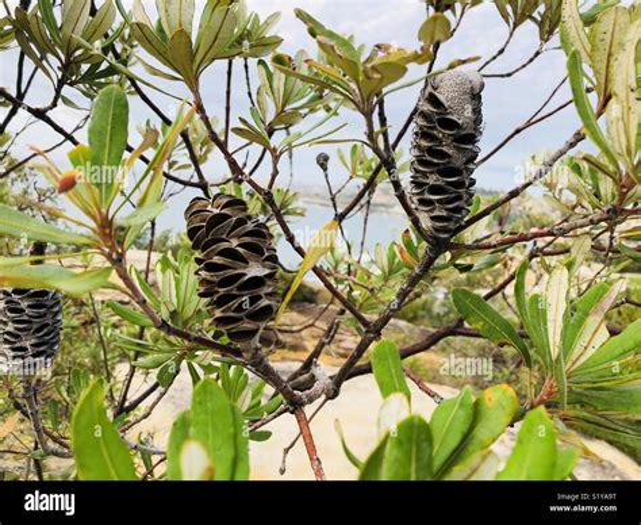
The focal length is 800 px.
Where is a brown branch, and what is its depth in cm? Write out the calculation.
Location: (526, 183)
Edge pixels: (457, 232), (584, 135)
Apparent size = √((584 − 457)² + (232 − 135)²) = 160 px
Actual size ≈ 10.8 cm
Depth = focal length × actual size / apparent size = 800 × 10.8 / 160 = 54.0 cm
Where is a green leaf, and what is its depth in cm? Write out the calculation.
Location: (108, 137)
Edge pixels: (103, 203), (111, 85)
Apparent size = √((111 − 103)² + (203 − 85)²) = 118 px
Actual size ≈ 7.0 cm
Depth = focal length × actual size / apparent size = 800 × 7.0 / 118 = 47.5 cm
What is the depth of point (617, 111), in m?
0.486
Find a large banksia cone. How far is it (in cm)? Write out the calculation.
Location: (446, 152)
Edge pixels: (436, 244), (455, 71)
Apparent size = √((455 − 436)² + (244 − 71)²) = 174 px
Actual size ≈ 12.4 cm
Depth = focal length × actual size / apparent size = 800 × 12.4 / 174 = 57.0 cm
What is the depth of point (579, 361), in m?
0.564
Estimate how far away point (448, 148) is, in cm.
56.4
